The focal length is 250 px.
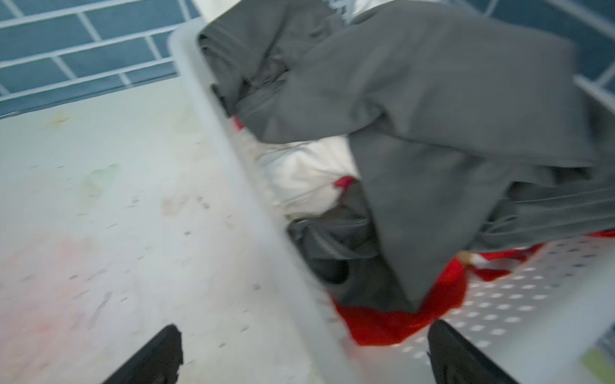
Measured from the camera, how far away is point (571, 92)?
14.6cm

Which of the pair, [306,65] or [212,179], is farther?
[212,179]

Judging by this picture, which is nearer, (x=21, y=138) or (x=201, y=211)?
(x=201, y=211)

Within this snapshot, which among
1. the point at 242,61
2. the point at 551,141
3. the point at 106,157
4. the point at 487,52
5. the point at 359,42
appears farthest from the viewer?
the point at 106,157

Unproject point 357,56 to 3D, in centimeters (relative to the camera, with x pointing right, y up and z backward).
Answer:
(4.0, 10.2, -20.3)

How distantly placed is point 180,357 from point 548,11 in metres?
0.39

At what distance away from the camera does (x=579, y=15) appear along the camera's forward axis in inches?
9.06

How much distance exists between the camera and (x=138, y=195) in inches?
10.88

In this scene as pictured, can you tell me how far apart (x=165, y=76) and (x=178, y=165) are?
0.21m

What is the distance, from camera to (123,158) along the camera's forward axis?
30.3 centimetres

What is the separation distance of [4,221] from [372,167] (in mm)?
385

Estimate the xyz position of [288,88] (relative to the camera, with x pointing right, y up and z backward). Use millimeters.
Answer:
(-17, 84, -218)

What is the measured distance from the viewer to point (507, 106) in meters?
0.15

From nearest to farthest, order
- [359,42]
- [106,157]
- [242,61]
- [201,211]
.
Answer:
[359,42], [242,61], [201,211], [106,157]

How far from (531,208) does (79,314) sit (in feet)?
1.15

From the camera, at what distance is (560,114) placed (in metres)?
0.14

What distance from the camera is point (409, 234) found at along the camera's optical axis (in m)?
0.17

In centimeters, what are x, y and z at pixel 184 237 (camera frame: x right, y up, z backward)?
(-12.5, -4.3, -25.2)

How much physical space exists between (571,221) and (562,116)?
5.5cm

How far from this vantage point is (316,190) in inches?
8.47

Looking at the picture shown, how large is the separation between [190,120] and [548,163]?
355mm

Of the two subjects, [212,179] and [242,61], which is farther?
[212,179]

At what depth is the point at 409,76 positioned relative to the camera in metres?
0.18
